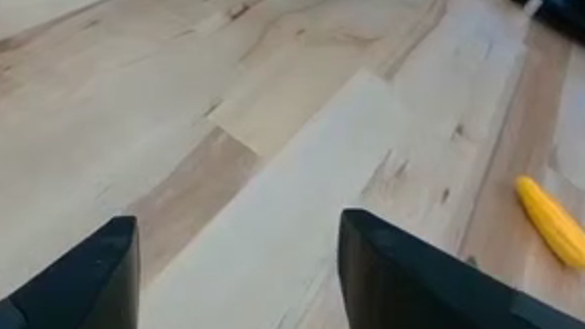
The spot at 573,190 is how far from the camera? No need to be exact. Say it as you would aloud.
Eighteen inches
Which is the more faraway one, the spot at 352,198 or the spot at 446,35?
The spot at 446,35
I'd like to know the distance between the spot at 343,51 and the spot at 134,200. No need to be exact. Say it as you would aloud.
Nine inches
